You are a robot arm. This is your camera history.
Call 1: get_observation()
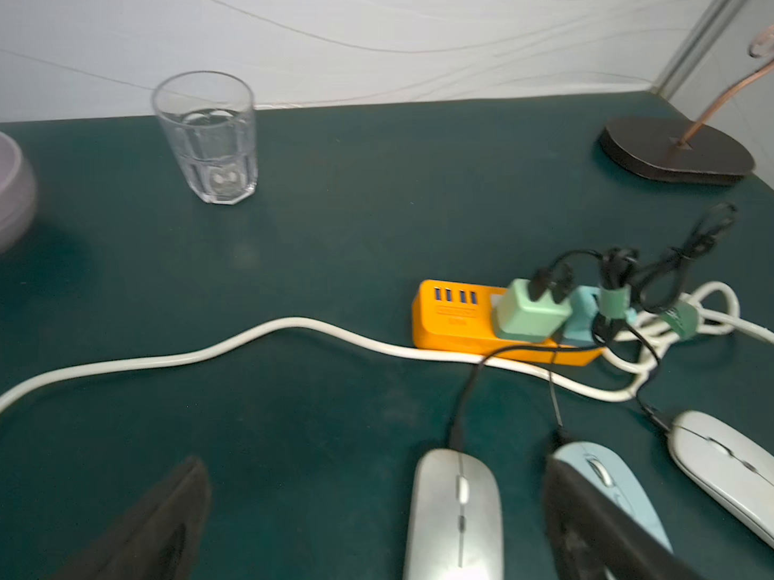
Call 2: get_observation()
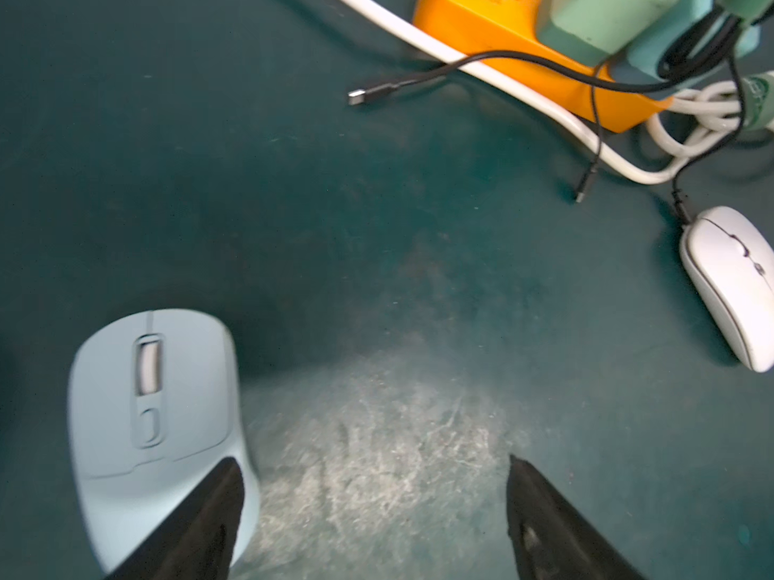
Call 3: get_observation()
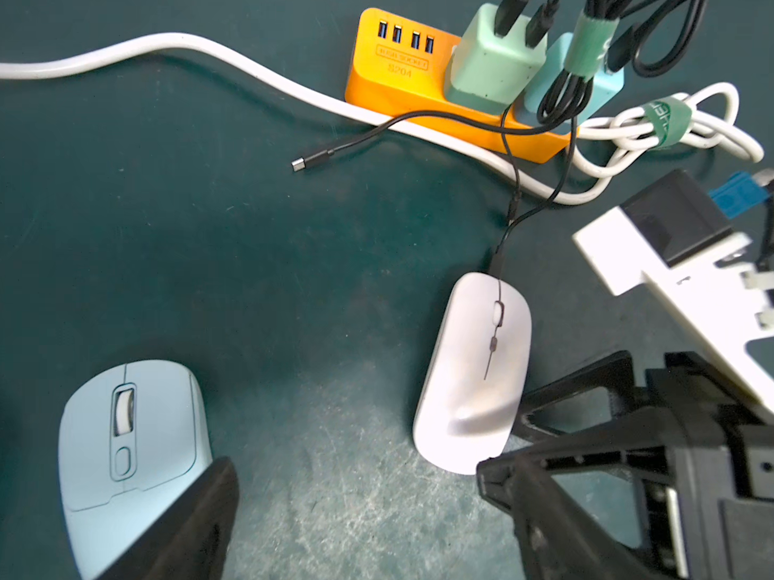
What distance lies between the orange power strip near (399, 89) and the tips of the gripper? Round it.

Roughly 20 centimeters

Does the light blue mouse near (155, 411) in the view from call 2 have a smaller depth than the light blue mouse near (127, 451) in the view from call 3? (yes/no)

Yes

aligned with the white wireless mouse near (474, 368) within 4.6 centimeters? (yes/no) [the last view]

No

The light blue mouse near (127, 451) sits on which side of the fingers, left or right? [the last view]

Left

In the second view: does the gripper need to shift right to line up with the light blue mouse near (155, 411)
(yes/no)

No

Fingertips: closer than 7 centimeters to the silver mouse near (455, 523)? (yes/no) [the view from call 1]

No

